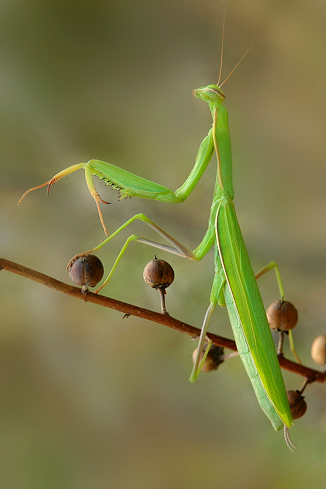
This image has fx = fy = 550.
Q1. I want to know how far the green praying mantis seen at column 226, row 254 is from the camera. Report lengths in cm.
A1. 10.2

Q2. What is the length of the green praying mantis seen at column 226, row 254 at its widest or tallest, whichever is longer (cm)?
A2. 6.7

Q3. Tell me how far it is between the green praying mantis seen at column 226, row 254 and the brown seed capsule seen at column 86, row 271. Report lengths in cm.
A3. 2.7

